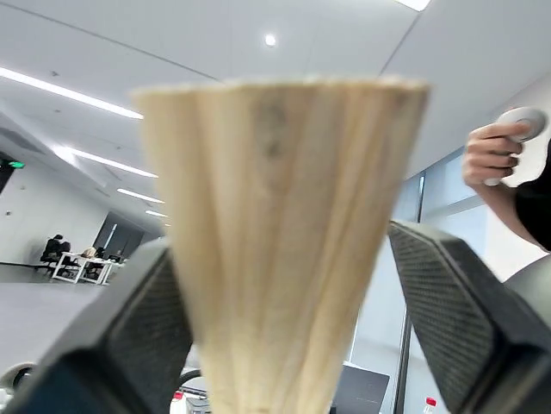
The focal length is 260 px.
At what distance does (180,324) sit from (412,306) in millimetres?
69

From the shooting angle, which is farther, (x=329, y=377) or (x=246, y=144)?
(x=329, y=377)

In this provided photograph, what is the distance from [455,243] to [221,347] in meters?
0.07

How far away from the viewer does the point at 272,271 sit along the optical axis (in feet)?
0.20

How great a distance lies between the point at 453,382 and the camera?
62 millimetres

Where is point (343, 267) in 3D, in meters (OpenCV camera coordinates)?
(0.013, 0.012, 0.063)

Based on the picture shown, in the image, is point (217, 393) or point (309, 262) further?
point (217, 393)

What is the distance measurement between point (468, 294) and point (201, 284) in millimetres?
61

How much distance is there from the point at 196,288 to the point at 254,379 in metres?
0.04

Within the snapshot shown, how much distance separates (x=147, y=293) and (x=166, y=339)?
1.6cm

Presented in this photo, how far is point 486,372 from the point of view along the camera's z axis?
0.167 ft

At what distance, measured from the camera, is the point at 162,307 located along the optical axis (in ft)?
0.21

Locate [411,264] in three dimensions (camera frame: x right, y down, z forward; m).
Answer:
(0.037, 0.013, 0.079)

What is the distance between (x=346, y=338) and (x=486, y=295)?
38 mm

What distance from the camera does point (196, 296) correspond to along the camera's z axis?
0.218 ft

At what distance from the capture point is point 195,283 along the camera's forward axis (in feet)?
0.21

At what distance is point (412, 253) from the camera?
0.257 feet

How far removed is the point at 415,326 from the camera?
0.08 meters

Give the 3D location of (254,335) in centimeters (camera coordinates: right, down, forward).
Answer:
(-0.9, 3.1, 6.9)

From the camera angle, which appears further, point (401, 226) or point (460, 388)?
point (401, 226)

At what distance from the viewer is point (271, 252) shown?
5.9cm
